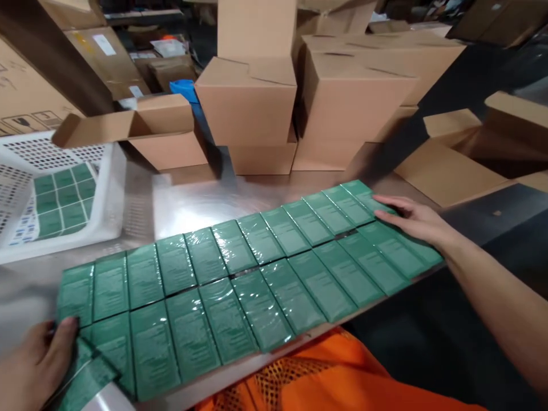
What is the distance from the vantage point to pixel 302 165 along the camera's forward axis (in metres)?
0.466

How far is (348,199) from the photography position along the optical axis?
1.287ft

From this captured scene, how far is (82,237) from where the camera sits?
24.5 centimetres

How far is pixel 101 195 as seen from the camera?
0.926 ft

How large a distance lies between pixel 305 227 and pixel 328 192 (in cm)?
12.4

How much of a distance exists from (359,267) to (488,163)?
0.441 m

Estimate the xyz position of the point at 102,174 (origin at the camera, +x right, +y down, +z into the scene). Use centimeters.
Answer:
(-32.1, -7.6, 30.9)

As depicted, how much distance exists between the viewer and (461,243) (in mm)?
291

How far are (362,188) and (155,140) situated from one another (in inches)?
21.62

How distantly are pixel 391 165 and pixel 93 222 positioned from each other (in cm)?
76.5

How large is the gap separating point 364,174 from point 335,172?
18.0 cm

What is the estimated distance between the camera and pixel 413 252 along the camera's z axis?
0.334 m

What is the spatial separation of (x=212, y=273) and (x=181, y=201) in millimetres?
325

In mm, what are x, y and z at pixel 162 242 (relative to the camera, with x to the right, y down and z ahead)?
(-205, 90, 315)

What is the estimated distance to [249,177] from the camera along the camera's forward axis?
462mm

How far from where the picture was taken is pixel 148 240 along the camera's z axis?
0.360 meters

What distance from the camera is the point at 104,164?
0.324 meters

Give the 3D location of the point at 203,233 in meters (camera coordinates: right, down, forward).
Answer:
(-0.135, 0.069, 0.331)
